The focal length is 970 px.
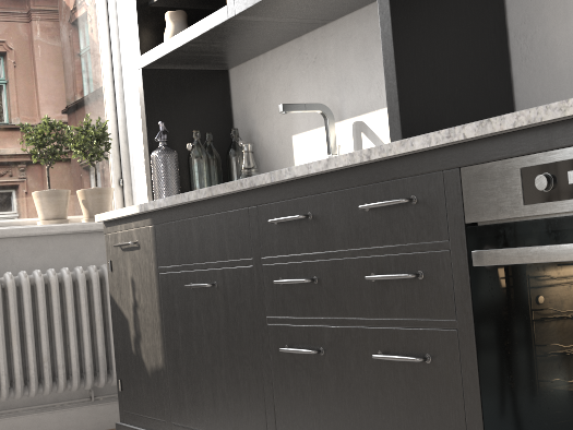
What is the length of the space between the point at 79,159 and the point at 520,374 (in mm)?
3006

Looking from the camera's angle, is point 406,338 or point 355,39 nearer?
point 406,338

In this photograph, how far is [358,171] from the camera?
235 centimetres

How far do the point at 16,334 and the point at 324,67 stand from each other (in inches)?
67.6

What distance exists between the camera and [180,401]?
10.8ft

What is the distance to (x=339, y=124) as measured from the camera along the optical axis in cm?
346

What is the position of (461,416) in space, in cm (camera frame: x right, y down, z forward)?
(37, 43, 208)

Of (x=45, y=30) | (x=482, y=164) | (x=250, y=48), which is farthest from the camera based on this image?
(x=45, y=30)

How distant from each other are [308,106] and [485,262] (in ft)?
4.97

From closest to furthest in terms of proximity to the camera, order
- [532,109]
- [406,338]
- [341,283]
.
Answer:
[532,109], [406,338], [341,283]

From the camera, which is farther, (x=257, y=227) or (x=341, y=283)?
(x=257, y=227)

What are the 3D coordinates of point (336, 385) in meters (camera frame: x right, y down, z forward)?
(0.13, 0.44, 2.48)

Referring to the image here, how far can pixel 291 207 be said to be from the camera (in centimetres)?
262

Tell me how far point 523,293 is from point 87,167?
3.14m

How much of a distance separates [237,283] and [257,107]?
1231mm

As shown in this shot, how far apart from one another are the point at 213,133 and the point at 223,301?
124cm

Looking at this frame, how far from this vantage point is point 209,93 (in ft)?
13.3

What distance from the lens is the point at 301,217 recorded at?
2531 mm

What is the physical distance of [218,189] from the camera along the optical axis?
290cm

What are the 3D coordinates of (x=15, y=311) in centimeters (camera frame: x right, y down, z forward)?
(-115, 41, 402)

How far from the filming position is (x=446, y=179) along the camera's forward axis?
2088mm

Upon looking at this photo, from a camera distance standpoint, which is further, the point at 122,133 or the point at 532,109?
the point at 122,133

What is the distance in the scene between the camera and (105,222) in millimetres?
3792
